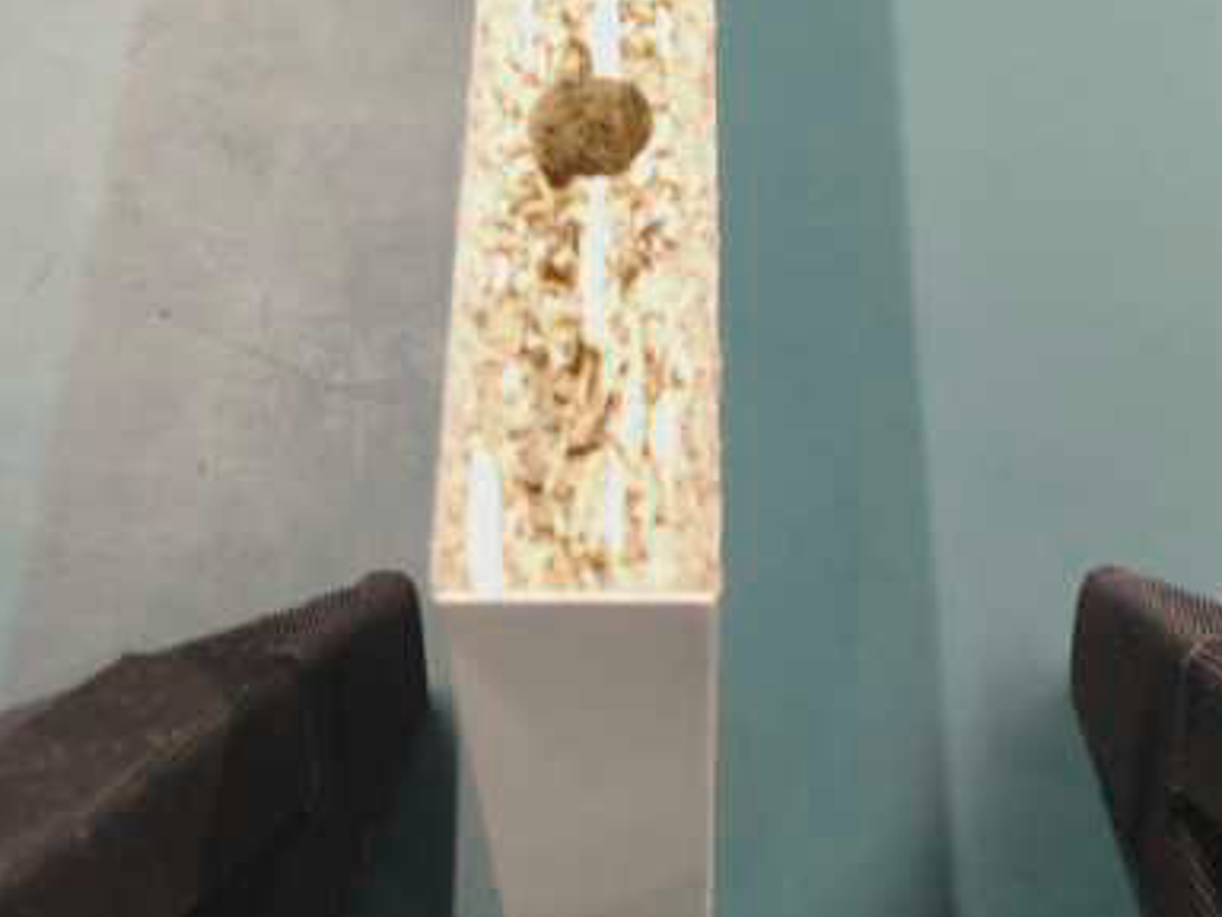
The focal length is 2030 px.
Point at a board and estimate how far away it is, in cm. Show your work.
Location: (596, 456)
Endpoints: (443, 390), (720, 390)
Apparent size = 720 - 443 = 277 px
Real size ≈ 1.6 cm
Depth = focal length × real size / apparent size = 2030 × 1.6 / 277 = 11.7 cm
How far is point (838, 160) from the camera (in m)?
0.203
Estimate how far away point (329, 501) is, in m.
0.182
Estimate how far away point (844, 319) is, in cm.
19.3
